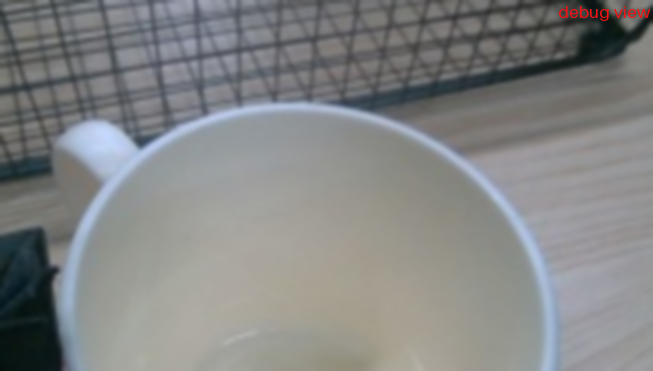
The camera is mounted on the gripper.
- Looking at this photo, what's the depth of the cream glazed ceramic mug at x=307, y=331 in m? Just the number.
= 0.171
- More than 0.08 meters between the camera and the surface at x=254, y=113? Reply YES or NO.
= YES
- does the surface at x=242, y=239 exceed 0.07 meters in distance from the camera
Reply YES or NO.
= YES
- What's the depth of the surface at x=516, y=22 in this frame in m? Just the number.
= 0.306
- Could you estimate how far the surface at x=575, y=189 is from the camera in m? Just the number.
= 0.248
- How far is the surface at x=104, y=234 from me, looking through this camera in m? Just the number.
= 0.111
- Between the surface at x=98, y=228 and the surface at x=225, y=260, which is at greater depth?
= surface at x=225, y=260
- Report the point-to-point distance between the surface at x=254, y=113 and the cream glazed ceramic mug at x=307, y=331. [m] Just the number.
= 0.071
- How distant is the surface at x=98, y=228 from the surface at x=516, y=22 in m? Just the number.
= 0.248
